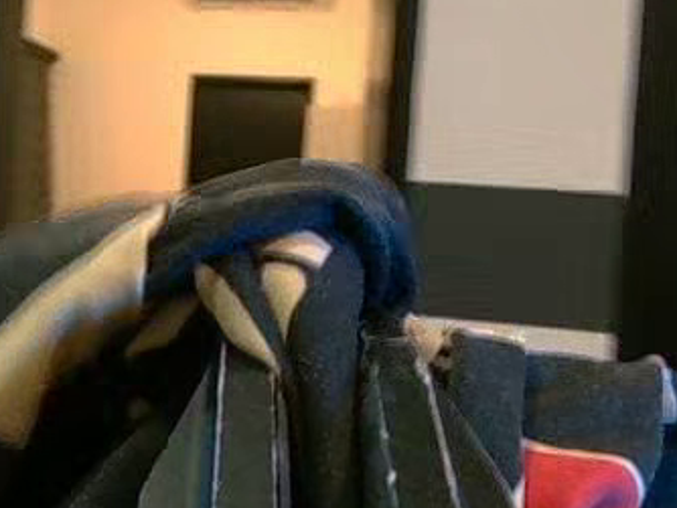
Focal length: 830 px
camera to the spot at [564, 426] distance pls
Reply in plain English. Close to 119 millimetres.
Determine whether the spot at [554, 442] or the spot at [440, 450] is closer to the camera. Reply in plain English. The spot at [440, 450] is in front.
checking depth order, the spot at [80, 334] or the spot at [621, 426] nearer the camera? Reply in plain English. It's the spot at [80, 334].
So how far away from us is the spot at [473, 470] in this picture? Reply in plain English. Estimated at 82 millimetres.
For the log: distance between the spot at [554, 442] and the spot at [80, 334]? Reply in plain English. About 66 millimetres apart.
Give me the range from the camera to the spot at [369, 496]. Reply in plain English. 77 millimetres.
